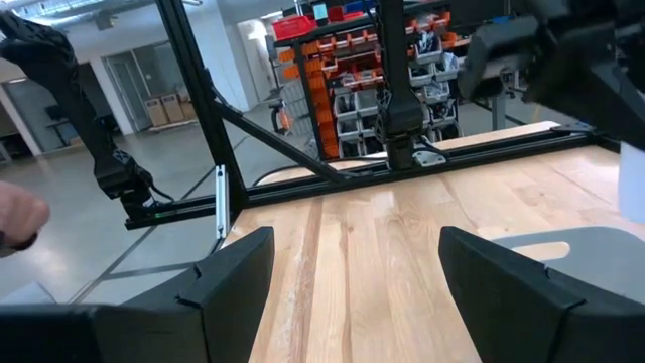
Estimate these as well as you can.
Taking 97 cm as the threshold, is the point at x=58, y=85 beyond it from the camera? no
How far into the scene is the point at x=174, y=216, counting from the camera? 72.1 cm
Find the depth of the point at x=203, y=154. 386.9 cm
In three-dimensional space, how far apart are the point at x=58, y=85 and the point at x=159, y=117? 498.8 cm
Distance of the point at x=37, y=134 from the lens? 482.4 cm
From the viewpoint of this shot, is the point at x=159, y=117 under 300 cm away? no
